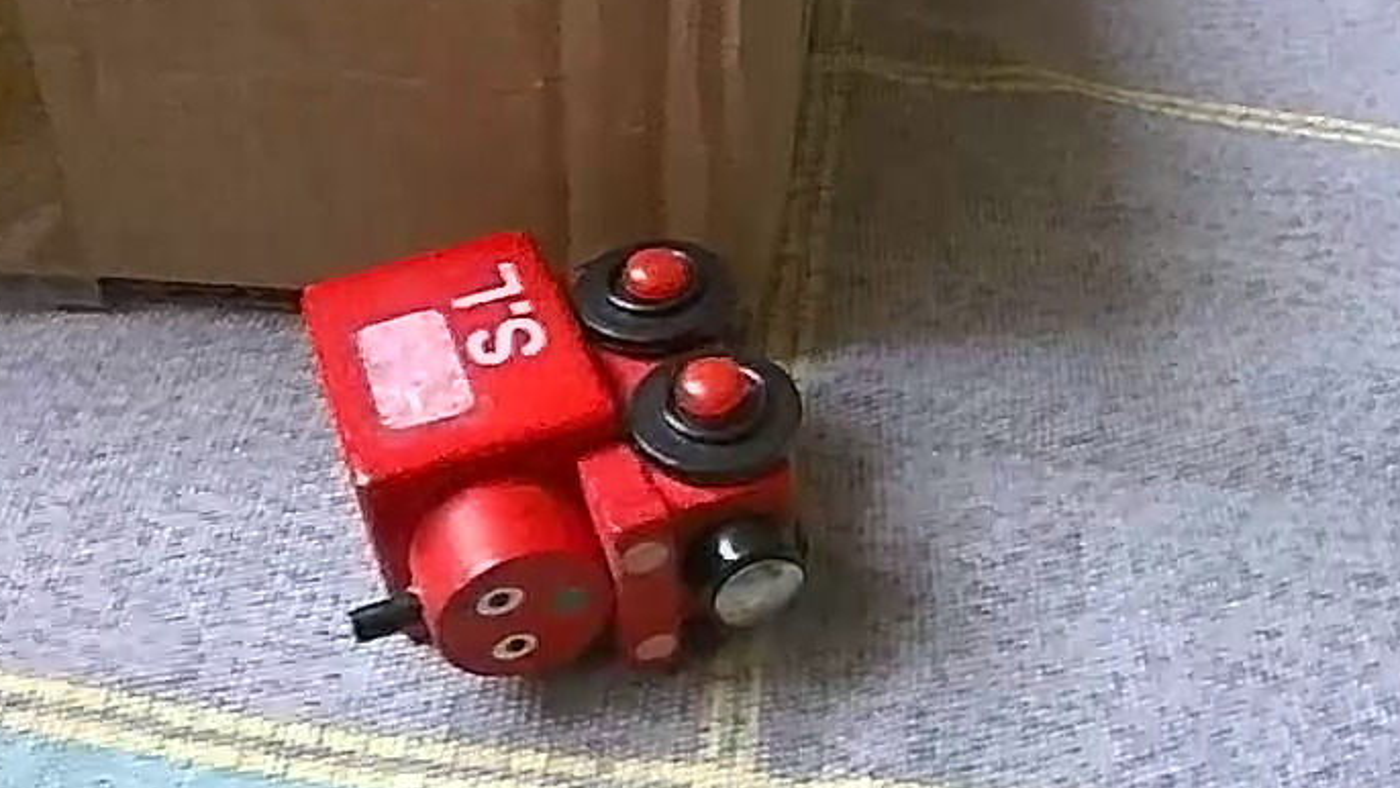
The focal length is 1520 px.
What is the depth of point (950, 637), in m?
0.176
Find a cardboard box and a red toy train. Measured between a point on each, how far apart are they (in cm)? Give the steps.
Cardboard box: pixel (205, 33), depth ≈ 17.6 cm
Red toy train: pixel (568, 466), depth ≈ 16.1 cm
Offset in the image plane ≈ 7.1 cm
Depth offset = 17.6 - 16.1 = 1.5 cm
Total distance = sqrt(offset in the image plane^2 + depth offset^2) = sqrt(7.1^2 + 1.5^2) = 7.3 cm
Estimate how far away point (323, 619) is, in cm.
17.5
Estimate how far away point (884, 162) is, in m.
0.242
